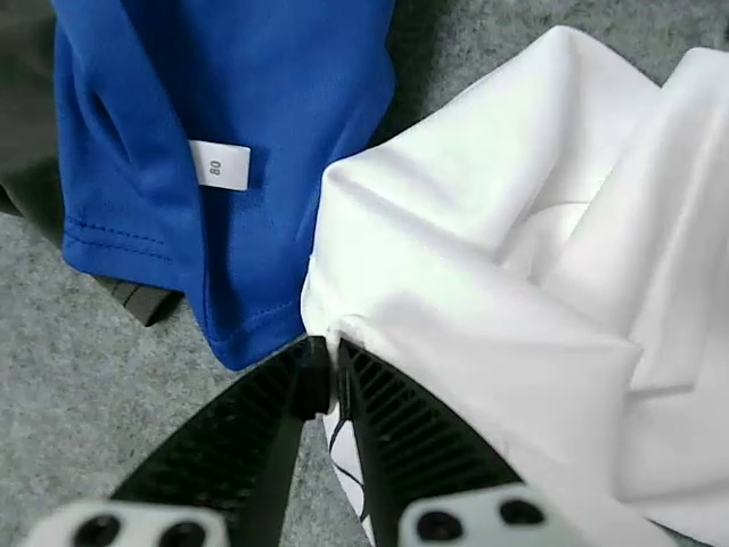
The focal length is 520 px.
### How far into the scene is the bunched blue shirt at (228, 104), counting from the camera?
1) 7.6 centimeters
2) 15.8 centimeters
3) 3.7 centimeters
2

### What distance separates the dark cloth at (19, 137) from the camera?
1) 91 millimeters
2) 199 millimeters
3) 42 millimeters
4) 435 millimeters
2

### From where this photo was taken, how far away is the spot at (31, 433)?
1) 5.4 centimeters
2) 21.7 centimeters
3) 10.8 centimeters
2

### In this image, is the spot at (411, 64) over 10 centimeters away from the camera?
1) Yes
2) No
1

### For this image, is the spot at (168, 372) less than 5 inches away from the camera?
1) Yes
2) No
2

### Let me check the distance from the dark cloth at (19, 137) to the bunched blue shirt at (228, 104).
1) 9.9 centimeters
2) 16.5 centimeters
1

